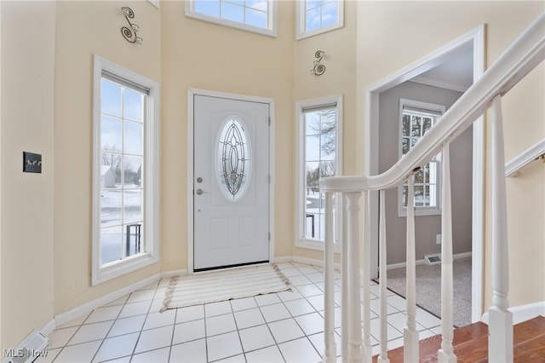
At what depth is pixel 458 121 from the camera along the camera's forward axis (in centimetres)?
64

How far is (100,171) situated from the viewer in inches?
84.4

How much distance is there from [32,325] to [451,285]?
231cm

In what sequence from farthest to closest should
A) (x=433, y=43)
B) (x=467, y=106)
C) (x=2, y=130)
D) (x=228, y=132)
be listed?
(x=228, y=132) > (x=433, y=43) > (x=2, y=130) > (x=467, y=106)

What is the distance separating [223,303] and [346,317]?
1544mm

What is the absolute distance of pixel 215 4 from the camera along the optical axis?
2.99 metres

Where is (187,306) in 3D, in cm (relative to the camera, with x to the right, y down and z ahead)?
(-72, 106, 210)

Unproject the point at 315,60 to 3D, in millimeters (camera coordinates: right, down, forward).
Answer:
(540, -1514, 3098)

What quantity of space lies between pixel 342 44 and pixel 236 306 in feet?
9.86

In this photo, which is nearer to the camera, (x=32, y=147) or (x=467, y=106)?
(x=467, y=106)

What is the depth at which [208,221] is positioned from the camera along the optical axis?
9.50 ft

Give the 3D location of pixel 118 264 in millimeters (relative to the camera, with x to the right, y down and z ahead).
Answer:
(-1414, 764, 2268)

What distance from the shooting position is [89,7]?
2.03 meters

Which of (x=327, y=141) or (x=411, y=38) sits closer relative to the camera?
(x=411, y=38)

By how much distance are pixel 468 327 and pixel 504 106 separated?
129 cm

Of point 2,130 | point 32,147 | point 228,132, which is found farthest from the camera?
point 228,132

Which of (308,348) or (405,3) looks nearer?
(308,348)

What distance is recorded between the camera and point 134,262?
2400 millimetres

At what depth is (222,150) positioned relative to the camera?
2984 millimetres

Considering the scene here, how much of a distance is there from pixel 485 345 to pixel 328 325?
63cm

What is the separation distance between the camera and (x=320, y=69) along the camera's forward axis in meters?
3.05

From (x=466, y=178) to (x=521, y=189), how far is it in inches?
98.9

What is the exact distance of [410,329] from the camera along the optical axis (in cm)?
79
